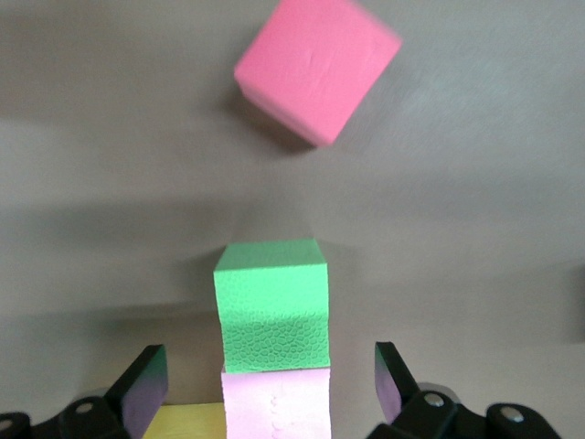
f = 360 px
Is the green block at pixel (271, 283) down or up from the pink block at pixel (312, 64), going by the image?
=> down
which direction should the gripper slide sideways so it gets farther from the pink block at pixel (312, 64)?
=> left
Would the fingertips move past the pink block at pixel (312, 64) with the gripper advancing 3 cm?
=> Yes
